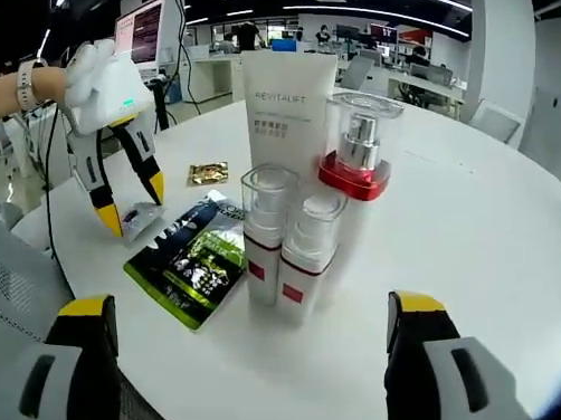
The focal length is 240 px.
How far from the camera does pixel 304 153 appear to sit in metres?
0.135

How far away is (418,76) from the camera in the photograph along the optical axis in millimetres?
2655

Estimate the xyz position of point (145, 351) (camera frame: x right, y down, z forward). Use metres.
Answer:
(-0.105, 0.120, 0.146)

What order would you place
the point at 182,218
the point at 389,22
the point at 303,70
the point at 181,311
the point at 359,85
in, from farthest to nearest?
the point at 389,22
the point at 359,85
the point at 182,218
the point at 181,311
the point at 303,70

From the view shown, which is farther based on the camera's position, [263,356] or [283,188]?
[263,356]

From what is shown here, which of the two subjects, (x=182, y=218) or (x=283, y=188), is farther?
(x=182, y=218)

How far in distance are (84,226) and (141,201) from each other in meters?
0.097

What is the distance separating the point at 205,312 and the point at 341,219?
0.453ft

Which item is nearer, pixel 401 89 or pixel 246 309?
pixel 246 309

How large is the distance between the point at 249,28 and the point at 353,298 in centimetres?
455.1

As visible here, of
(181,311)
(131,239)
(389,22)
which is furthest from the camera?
(389,22)

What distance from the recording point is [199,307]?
0.185 meters

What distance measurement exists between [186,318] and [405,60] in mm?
4251

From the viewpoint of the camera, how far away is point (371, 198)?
12.0 cm

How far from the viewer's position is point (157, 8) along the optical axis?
1.244 ft

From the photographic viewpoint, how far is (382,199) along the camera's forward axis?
319 millimetres

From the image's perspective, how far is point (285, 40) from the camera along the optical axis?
224.0cm

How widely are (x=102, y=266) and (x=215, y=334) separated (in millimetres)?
153

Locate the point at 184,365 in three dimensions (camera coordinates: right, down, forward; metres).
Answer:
(-0.069, 0.124, 0.144)

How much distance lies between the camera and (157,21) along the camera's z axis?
399 millimetres

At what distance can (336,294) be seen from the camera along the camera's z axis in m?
0.205

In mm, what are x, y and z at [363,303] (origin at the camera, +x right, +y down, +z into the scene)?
(78, 86, 196)

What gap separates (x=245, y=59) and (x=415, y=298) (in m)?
0.159
